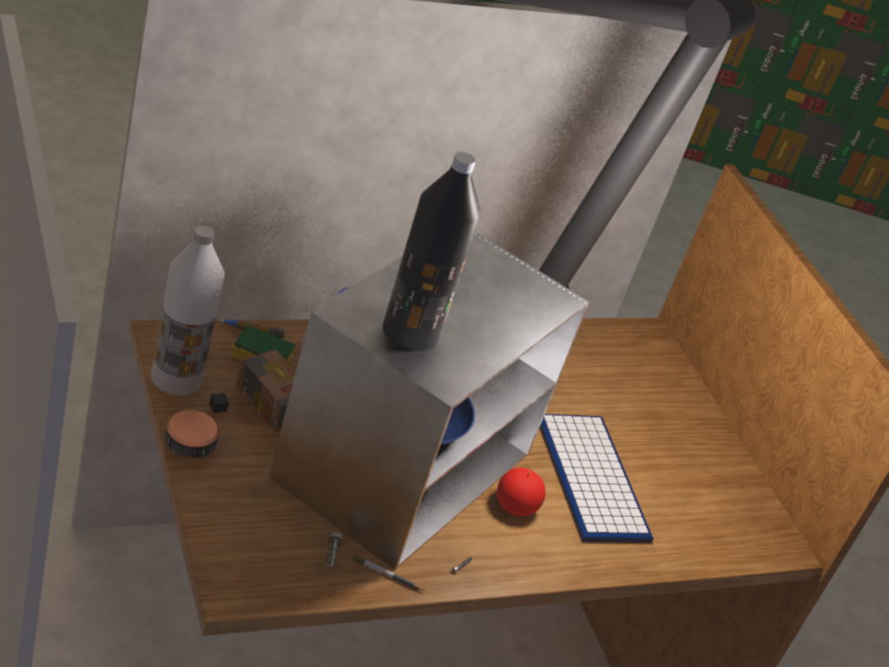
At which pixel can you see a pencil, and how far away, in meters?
(386, 572), 2.245 meters

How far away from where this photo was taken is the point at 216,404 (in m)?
2.423

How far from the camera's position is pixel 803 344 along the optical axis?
256.9 cm

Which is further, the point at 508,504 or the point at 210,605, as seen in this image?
the point at 508,504

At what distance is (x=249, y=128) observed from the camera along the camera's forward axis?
258.7cm

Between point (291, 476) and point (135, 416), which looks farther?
point (135, 416)

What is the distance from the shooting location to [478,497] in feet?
8.000

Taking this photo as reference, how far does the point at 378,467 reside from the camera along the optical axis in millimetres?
2192

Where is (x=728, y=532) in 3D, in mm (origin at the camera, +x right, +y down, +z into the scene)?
(496, 348, 2533)

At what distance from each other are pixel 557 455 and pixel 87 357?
1.470 m

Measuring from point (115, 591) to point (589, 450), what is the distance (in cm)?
108.8

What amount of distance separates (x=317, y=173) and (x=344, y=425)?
0.669 m

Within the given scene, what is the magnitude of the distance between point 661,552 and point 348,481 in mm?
572

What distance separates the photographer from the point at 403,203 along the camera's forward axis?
2810 mm

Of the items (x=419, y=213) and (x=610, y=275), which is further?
(x=610, y=275)

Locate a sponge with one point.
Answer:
(260, 345)

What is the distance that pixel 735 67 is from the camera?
4914 mm

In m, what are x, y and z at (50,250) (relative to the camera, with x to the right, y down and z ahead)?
(-0.470, -0.099, 1.731)

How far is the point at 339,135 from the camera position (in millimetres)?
2658
